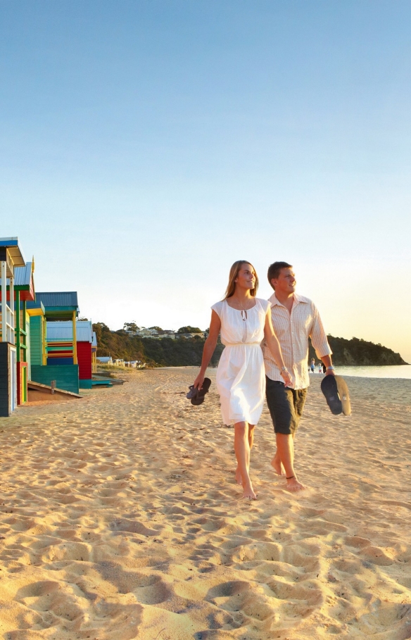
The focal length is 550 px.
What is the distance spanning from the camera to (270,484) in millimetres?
4922

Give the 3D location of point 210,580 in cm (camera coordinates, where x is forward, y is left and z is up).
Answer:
(282, -3, -135)

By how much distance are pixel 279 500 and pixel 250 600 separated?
1.81 meters

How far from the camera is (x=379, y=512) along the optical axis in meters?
4.11

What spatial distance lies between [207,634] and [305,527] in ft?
5.11

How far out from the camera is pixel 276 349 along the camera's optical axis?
462cm

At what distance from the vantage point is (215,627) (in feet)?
7.76

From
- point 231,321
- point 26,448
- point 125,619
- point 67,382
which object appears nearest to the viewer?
point 125,619

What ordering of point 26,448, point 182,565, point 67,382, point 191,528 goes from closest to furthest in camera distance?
point 182,565, point 191,528, point 26,448, point 67,382

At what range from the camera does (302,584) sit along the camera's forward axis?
2.79 meters

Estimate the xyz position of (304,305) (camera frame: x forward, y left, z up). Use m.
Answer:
(4.80, -0.87, 0.12)

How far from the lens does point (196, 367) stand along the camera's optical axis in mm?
76688

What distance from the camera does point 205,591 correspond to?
8.89 feet

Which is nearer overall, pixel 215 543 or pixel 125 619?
pixel 125 619

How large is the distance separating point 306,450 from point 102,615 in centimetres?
494

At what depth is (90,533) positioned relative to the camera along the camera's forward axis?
3607mm

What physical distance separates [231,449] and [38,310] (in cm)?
1261

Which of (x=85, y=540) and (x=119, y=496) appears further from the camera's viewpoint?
(x=119, y=496)

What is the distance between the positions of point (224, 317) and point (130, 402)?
11.7m

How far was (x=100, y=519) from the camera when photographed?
395 centimetres

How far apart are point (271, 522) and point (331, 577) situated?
3.03ft

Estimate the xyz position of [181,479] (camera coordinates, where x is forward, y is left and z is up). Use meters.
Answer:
(5.28, 0.23, -1.54)

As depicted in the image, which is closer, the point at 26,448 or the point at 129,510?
the point at 129,510
